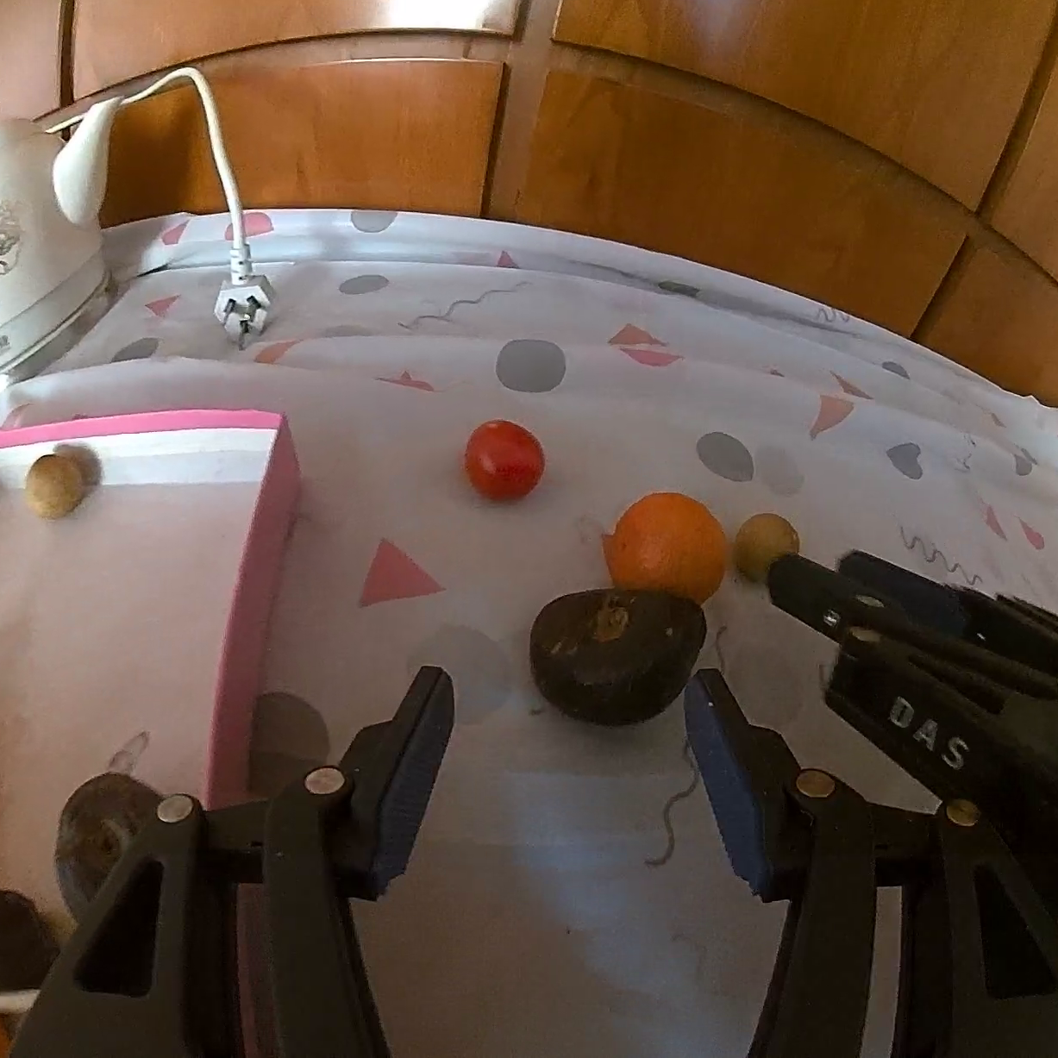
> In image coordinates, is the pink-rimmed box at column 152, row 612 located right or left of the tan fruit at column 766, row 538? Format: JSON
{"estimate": "left"}
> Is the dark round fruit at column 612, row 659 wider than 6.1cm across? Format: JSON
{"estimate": false}
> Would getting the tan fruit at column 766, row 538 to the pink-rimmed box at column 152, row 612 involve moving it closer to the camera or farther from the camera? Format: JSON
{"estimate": "closer"}
